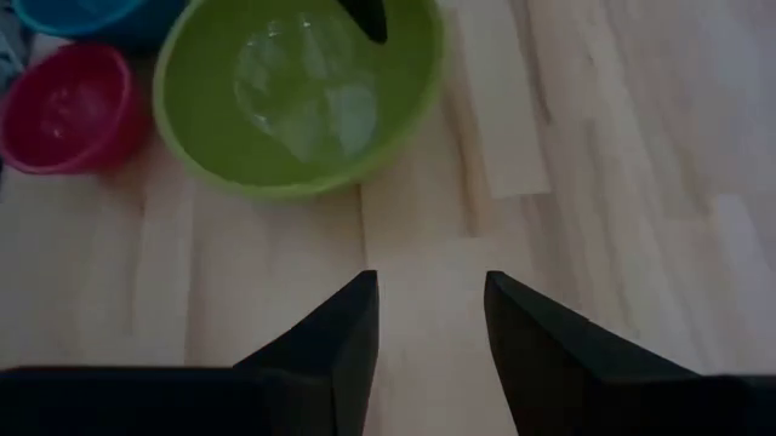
**Question:** In the camera's frame, what displacement brings the blue bowl located at (123, 23) to where the green bowl located at (292, 101) is? Give left/right, up/down and forward/back. Use centimetres. Positive means left and up and forward.
**Answer:** -13.6, -6.2, 0.1

**Question:** Which way across the photo must the green bowl located at (292, 101) be dragged so that it reaches the pink bowl located at (76, 113)? Answer right or left.
**Answer:** left

**Question:** Toward the blue bowl located at (123, 23) in the image: is the pink bowl located at (76, 113) moved up or down?
**Answer:** up

**Question:** Would the fingertips undershoot the level of the pink bowl located at (76, 113) were the gripper moved 50cm forward along its axis? Write 1 for yes and 0 for no.
**Answer:** 0

